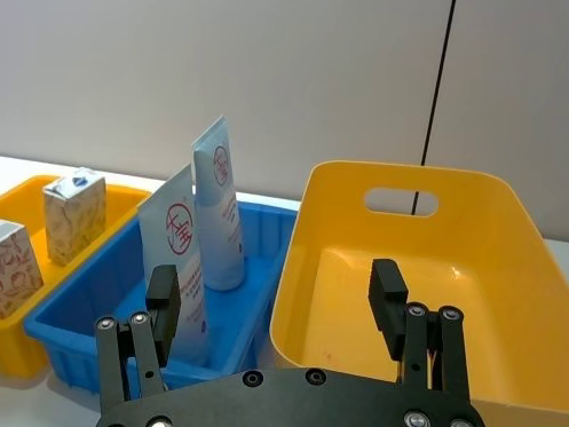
The point at (x=334, y=347) is at a depth of forty centimetres.
The point at (x=81, y=395) lies at a distance from the point at (x=111, y=421) of about twenty-nine centimetres.
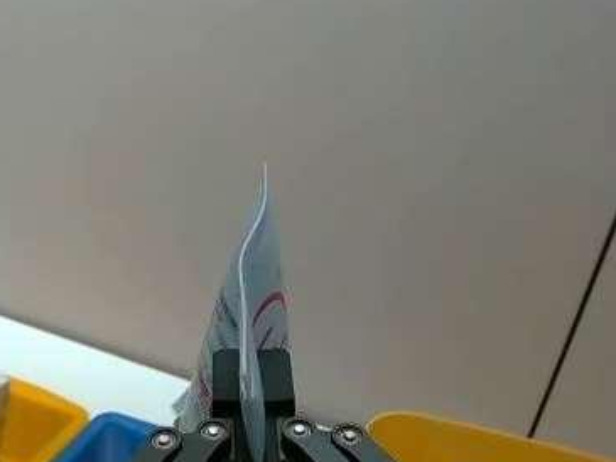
The point at (x=368, y=322) is at a depth of fifty-four centimetres.
The point at (x=32, y=252) lies at a distance from the point at (x=591, y=81) of about forty-eight centimetres.
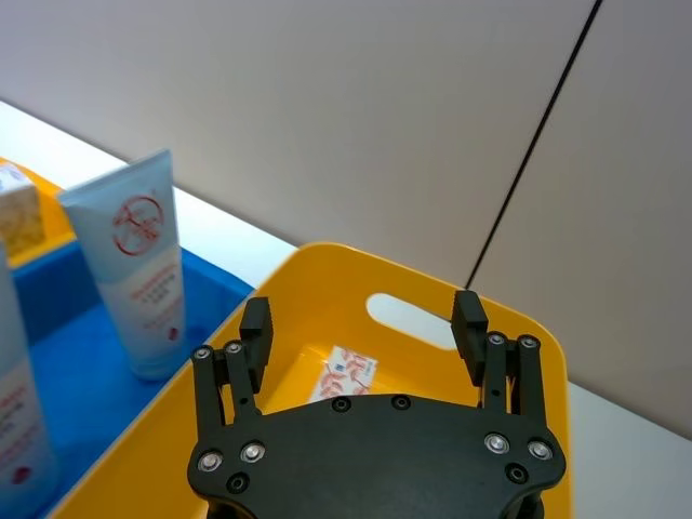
The point at (x=338, y=97) is at a depth of forty centimetres.
The point at (x=580, y=150) lies at a distance from the point at (x=611, y=105) of about four centimetres.
